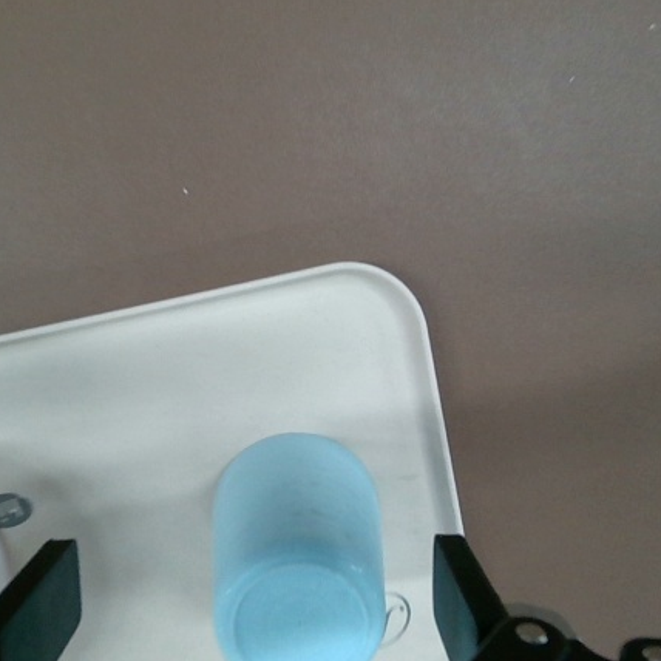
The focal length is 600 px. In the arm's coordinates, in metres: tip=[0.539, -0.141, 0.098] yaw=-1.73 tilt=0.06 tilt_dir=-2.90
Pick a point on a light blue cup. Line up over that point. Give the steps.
Light blue cup: pixel (297, 515)
Going straight down, the gripper lands at: (268, 430)
Error right in the picture: about 0.011 m
Error up in the picture: about -0.006 m
Picture right, in the arm's axes = (cos(yaw), sin(yaw)) = (cos(-1.73), sin(-1.73)) = (-0.159, -0.987)
Picture up, in the arm's axes = (-sin(yaw), cos(yaw)) = (0.987, -0.159)
Move = error right * picture right + error up * picture up = 0.011 * (-0.159, -0.987) + (-0.006) * (0.987, -0.159) = (-0.008, -0.010) m
New position = tip + move = (0.539, -0.141) + (-0.008, -0.010) = (0.531, -0.151) m
Length of the move = sqrt((-0.008)^2 + (-0.010)^2) = 0.013 m
Already lined up (within 0.02 m)? 0.013 < 0.02, so yes
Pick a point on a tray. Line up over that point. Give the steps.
Tray: pixel (108, 419)
Going straight down, the gripper lands at: (268, 430)
Error right in the picture: about -0.069 m
Error up in the picture: about 0.007 m
Picture right, in the arm's axes = (cos(yaw), sin(yaw)) = (cos(-1.73), sin(-1.73)) = (-0.159, -0.987)
Picture up, in the arm's axes = (-sin(yaw), cos(yaw)) = (0.987, -0.159)
Move = error right * picture right + error up * picture up = -0.069 * (-0.159, -0.987) + 0.007 * (0.987, -0.159) = (0.018, 0.067) m
New position = tip + move = (0.539, -0.141) + (0.018, 0.067) = (0.557, -0.074) m
Length of the move = sqrt(0.018^2 + 0.067^2) = 0.069 m
Already lined up (within 0.02 m)? 0.069 >= 0.02, so no
